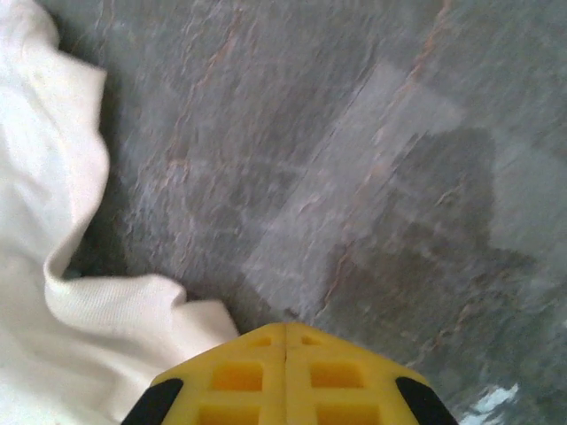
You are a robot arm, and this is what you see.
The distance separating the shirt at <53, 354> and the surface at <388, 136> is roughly 145 millimetres.
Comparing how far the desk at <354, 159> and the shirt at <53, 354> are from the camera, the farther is the shirt.
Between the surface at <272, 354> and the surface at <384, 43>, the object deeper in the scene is the surface at <384, 43>.
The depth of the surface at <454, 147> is 93 millimetres.
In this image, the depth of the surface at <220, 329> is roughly 119 millimetres.
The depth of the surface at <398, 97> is 97 millimetres.
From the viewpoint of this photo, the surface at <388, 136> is 100 millimetres away.
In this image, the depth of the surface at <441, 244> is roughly 97 millimetres.
